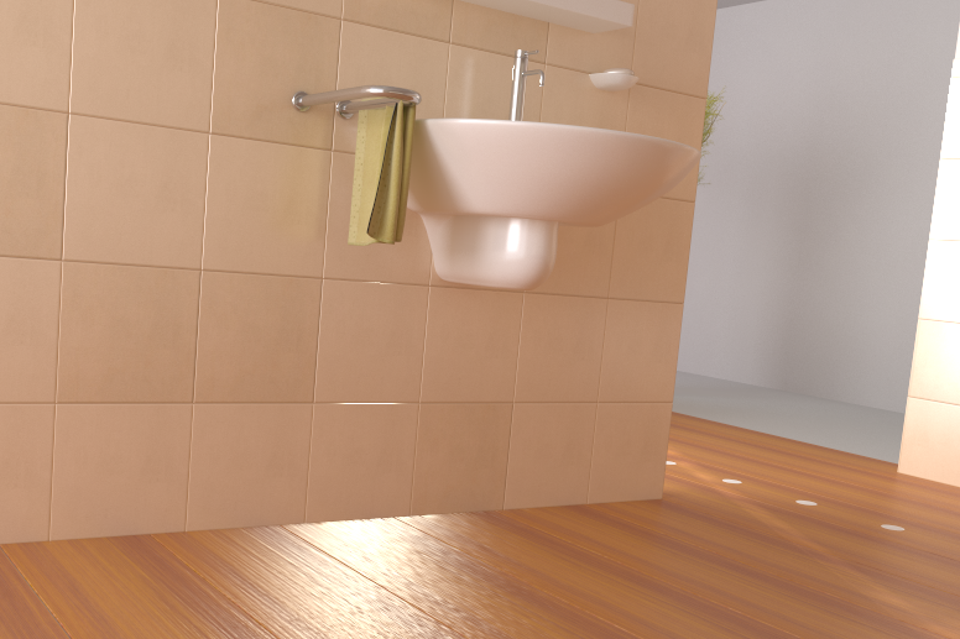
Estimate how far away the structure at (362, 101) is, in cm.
213.2
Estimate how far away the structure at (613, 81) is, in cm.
263.1
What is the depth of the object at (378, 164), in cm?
217.5
